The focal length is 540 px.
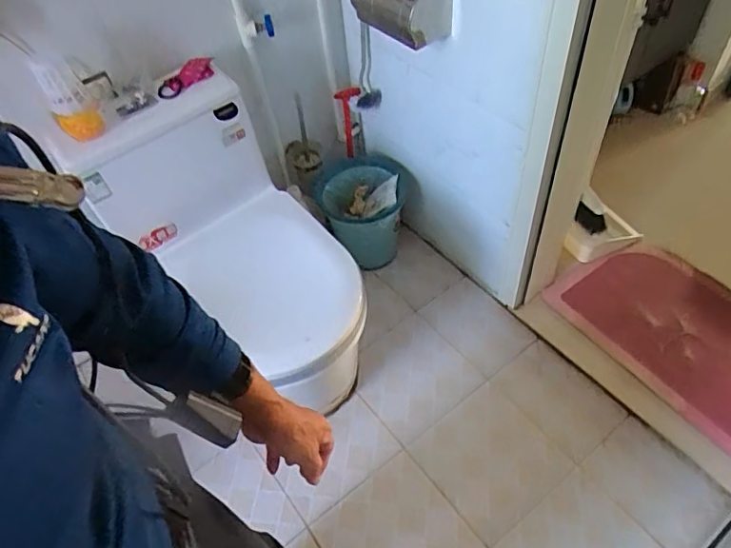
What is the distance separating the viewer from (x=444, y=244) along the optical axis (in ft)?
5.682

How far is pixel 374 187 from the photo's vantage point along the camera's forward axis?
165.5cm

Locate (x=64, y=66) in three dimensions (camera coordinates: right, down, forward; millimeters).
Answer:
(-637, -440, 1134)

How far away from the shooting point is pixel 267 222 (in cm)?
132.5

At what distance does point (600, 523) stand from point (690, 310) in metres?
0.657

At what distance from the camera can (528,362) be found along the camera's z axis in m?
1.483

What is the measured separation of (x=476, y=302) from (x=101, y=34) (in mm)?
1183

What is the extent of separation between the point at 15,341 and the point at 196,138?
1.124 meters

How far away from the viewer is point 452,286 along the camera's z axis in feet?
5.459

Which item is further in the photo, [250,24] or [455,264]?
[455,264]

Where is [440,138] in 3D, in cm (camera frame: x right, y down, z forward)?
(20.3, -36.8, 145.5)

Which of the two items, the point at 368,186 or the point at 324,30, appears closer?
the point at 324,30

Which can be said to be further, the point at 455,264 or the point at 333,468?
the point at 455,264

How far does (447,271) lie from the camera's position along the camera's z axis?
1705 millimetres

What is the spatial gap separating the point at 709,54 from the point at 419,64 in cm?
122.6

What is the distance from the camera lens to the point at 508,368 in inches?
58.51

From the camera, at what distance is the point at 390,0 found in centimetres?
112.8

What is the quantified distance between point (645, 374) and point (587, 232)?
0.428m

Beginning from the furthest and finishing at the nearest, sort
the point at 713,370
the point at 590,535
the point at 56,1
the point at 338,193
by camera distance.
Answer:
1. the point at 338,193
2. the point at 713,370
3. the point at 590,535
4. the point at 56,1

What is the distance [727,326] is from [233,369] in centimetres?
145.5

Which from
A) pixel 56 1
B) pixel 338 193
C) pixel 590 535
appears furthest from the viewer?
pixel 338 193

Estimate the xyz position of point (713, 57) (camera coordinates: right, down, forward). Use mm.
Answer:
(1209, -753, 1863)

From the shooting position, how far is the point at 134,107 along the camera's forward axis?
120.7cm
